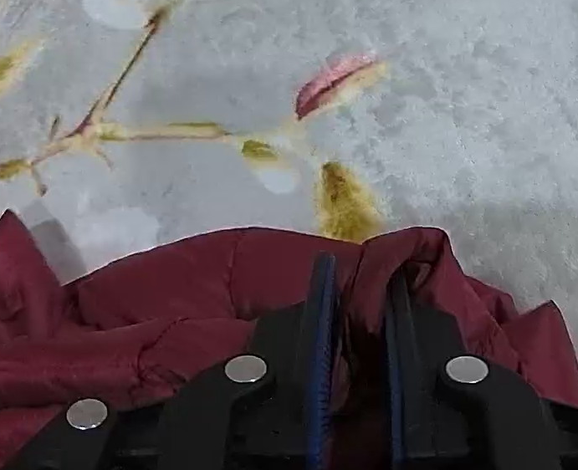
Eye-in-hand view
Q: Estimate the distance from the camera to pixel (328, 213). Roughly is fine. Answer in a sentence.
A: The picture puts pixel (328, 213) at a depth of 20 cm.
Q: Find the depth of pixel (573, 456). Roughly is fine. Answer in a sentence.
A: From the lens, pixel (573, 456) is about 7 cm away.
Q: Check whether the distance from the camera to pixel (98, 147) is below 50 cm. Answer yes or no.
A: Yes
